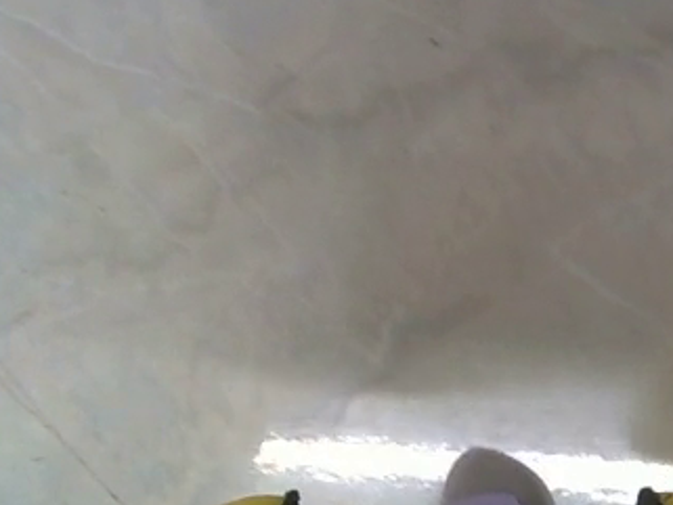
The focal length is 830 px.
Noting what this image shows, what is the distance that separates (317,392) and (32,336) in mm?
43

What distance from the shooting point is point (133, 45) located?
10.6 cm

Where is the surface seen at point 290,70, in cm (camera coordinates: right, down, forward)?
(-0.5, -2.2, 10.0)

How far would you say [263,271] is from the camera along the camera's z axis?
110 mm

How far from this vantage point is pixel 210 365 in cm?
11.7

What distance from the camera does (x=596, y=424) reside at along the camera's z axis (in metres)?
0.101

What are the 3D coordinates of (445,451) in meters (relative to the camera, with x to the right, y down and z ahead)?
(0.015, 0.026, 0.109)

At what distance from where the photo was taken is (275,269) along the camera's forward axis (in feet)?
0.358

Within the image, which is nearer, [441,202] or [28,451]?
[441,202]

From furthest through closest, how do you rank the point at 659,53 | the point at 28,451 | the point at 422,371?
the point at 28,451 → the point at 422,371 → the point at 659,53

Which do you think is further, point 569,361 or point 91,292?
point 91,292

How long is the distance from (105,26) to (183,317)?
0.128 feet

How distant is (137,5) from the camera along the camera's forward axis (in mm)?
104

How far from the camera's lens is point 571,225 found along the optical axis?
94mm

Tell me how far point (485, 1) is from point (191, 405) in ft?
0.226

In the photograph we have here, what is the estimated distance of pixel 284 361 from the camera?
0.371 ft

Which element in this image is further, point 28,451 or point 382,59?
point 28,451

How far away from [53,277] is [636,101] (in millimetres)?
82

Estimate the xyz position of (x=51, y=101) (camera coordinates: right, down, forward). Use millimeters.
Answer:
(-37, -20, 112)

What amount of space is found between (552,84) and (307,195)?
0.033 meters

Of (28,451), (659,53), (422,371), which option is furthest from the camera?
(28,451)

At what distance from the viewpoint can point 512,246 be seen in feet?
0.320
